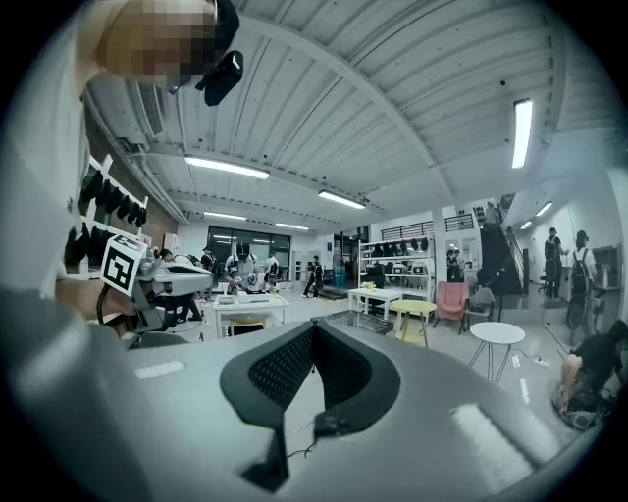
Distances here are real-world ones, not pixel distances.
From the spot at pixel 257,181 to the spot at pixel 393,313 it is four hundred thirty-eight centimetres.
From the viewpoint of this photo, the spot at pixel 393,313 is three hundred twenty-six centimetres away.
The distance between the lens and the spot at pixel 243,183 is two hundred ninety-one centimetres.
